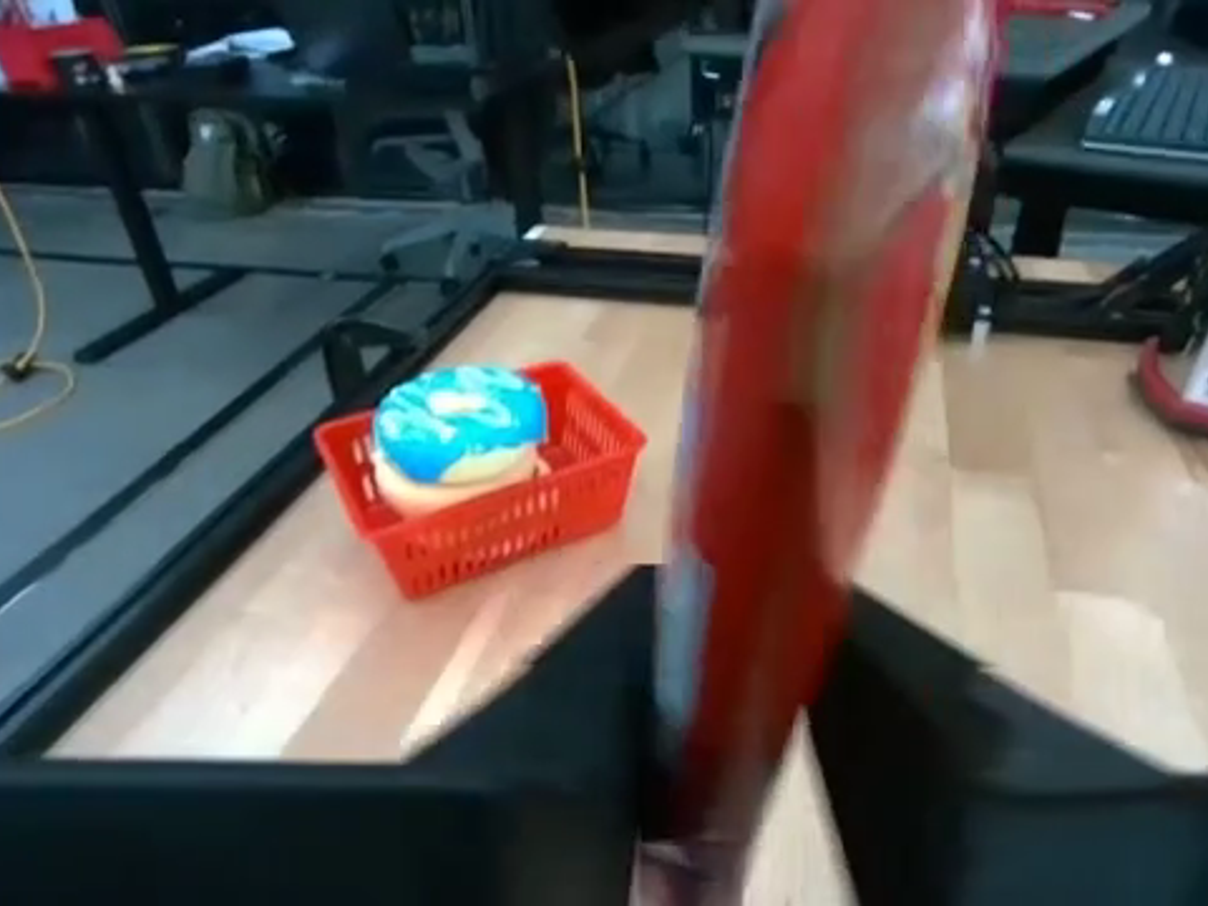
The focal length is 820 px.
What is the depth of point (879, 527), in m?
0.458
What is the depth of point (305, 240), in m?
3.369
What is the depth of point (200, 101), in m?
2.095
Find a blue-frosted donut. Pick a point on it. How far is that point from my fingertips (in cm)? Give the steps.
Where the fingertips would meet: at (724, 604), depth ≈ 11.0 cm
Blue-frosted donut: at (459, 419), depth ≈ 38.5 cm
Forward = object depth - fingertip depth = 38.5 - 11.0 = 27.5 cm
Right of the fingertips ≈ -10.0 cm
Down from the fingertips ≈ -4.0 cm
Total distance = sqrt(forward^2 + right^2 + down^2) = sqrt(27.5^2 + (-10.0)^2 + (-4.0)^2) = 29.5 cm
